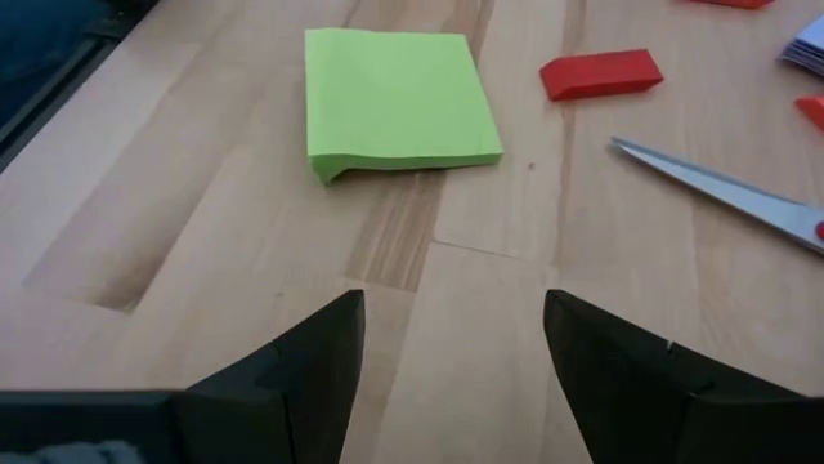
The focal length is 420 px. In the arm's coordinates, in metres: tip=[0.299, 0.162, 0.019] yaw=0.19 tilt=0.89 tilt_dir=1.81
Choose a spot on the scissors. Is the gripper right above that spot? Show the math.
Scissors: at (788, 214)
Spot straight below the gripper: (451, 339)
Offset right in the picture ≈ 0.123 m
Offset up in the picture ≈ 0.042 m
Picture right, in the arm's axes = (cos(yaw), sin(yaw)) = (cos(0.19), sin(0.19)) = (0.982, 0.189)
Picture up, in the arm's axes = (-sin(yaw), cos(yaw)) = (-0.189, 0.982)
Move = offset right * picture right + offset up * picture up = 0.123 * (0.982, 0.189) + 0.042 * (-0.189, 0.982) = (0.113, 0.064) m
New position = tip + move = (0.299, 0.162) + (0.113, 0.064) = (0.412, 0.226) m
Distance to move = sqrt(0.113^2 + 0.064^2) = 0.130 m
Lined up (within 0.02 m)? 0.130 >= 0.02, so no
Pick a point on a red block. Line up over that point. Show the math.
Red block: at (585, 76)
Spot straight below the gripper: (451, 339)
Offset right in the picture ≈ 0.064 m
Offset up in the picture ≈ 0.114 m
Picture right, in the arm's axes = (cos(yaw), sin(yaw)) = (cos(0.19), sin(0.19)) = (0.982, 0.189)
Picture up, in the arm's axes = (-sin(yaw), cos(yaw)) = (-0.189, 0.982)
Move = offset right * picture right + offset up * picture up = 0.064 * (0.982, 0.189) + 0.114 * (-0.189, 0.982) = (0.041, 0.124) m
New position = tip + move = (0.299, 0.162) + (0.041, 0.124) = (0.340, 0.286) m
Distance to move = sqrt(0.041^2 + 0.124^2) = 0.131 m
Lined up already (within 0.02 m)? 0.131 >= 0.02, so no
